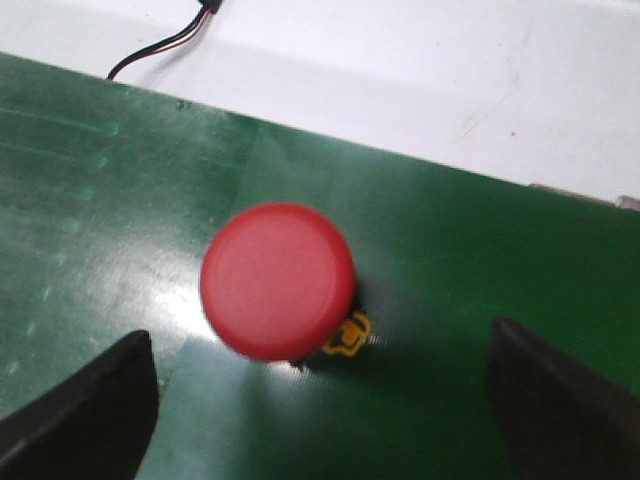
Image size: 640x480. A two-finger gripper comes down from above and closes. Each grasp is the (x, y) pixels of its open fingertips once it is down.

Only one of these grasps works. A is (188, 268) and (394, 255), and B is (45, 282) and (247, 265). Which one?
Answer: A

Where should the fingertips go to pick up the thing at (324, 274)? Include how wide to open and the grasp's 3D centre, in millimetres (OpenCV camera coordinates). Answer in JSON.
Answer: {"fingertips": [[209, 370], [366, 224]], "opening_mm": 60, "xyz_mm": [-7, 19, 139]}

